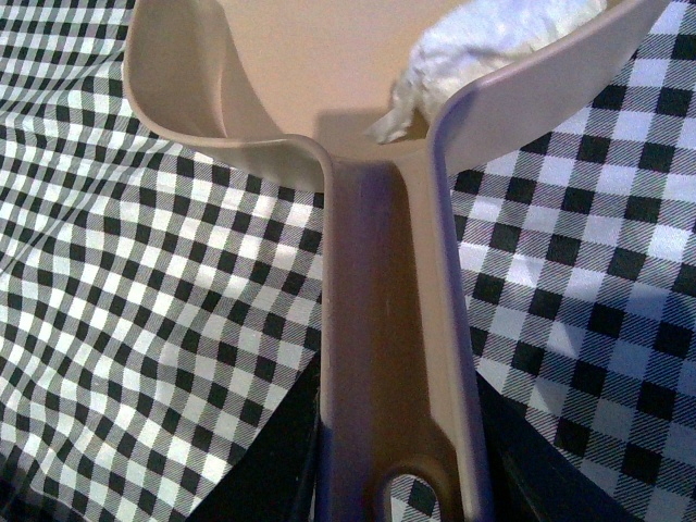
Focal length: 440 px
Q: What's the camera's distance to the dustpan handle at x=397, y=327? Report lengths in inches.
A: Around 3.8 in
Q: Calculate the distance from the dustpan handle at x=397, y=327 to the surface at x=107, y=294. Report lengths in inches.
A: Around 8.0 in
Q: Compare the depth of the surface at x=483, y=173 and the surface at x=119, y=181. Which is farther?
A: The surface at x=119, y=181
